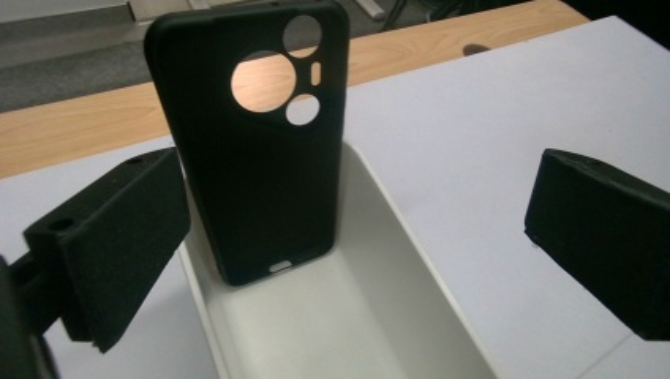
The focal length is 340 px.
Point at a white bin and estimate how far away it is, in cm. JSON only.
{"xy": [372, 315], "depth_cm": 22.0}
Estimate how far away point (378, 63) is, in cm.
41.5
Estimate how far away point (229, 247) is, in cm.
19.3
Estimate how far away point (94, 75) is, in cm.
123.3
